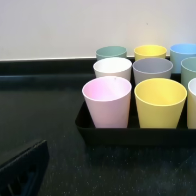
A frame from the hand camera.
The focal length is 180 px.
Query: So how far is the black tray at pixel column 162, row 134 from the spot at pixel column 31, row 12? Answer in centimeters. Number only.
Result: 45.0
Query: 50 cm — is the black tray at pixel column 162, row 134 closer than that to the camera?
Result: Yes.
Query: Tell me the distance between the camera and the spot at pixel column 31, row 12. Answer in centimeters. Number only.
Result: 48.6
